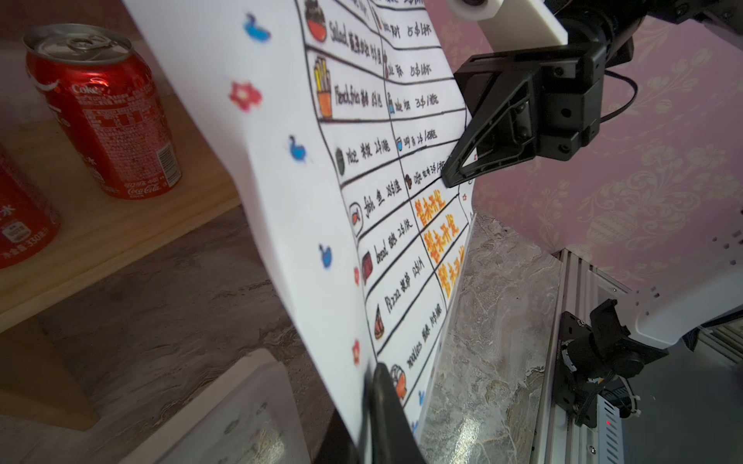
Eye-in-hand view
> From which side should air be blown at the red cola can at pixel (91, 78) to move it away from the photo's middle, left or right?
Right.
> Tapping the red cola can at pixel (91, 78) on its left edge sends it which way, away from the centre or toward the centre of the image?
Toward the centre.
